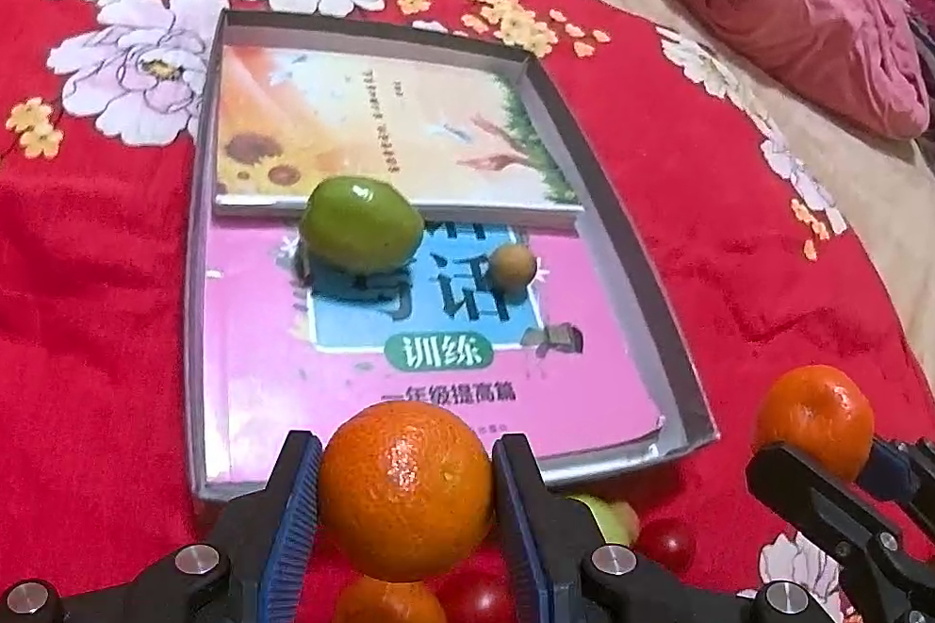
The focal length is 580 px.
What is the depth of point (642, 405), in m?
0.272
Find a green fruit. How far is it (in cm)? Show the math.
Location: (358, 226)
Edges: (308, 199), (414, 252)
Size in the image = sqrt((414 - 308)**2 + (252 - 199)**2) = 119 px
Real size ~ 5.2 cm
Depth = focal length * real size / size in the image = 580 * 5.2 / 119 = 25.3 cm
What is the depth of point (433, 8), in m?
0.426
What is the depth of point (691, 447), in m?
0.233
